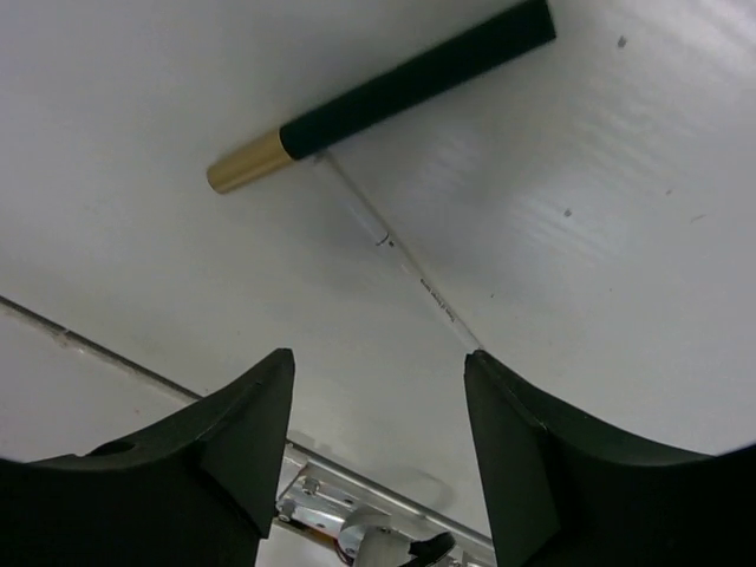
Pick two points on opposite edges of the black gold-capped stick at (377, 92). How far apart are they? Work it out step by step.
True span: about 1.3 cm
Edge pixels: (371, 79), (389, 116)
Span in the image = sqrt((389 - 371)^2 + (116 - 79)^2) = 41 px
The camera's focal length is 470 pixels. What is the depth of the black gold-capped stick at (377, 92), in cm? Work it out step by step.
Distance from the camera = focal length * true span / span in the image = 470 * 1.3 / 41 = 14.9 cm
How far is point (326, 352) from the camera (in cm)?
24.9
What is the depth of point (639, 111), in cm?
14.0
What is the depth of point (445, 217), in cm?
17.9
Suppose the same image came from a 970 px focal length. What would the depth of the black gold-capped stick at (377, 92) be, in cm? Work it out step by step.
Distance from the camera = focal length * true span / span in the image = 970 * 1.3 / 41 = 30.8 cm
